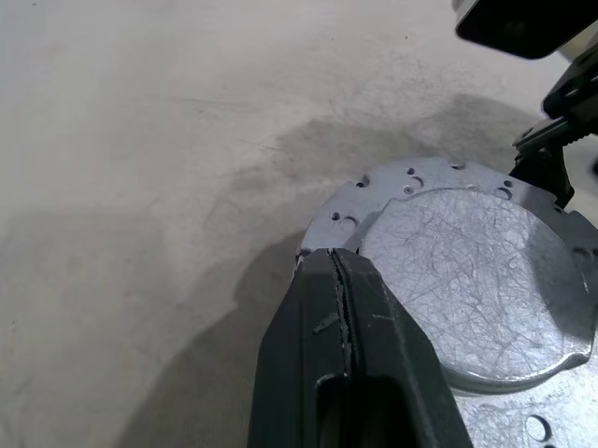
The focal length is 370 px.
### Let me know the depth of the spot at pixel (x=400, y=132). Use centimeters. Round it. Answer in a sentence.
The camera sees the spot at pixel (x=400, y=132) at a depth of 21 cm.

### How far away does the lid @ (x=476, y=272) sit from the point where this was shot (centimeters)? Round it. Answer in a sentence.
Looking through the camera, the lid @ (x=476, y=272) is about 10 cm away.

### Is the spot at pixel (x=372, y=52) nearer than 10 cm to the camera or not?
nope

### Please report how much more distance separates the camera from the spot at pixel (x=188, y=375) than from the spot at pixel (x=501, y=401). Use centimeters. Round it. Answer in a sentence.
The spot at pixel (x=188, y=375) sits deeper in the scene than the spot at pixel (x=501, y=401), by 3 cm.

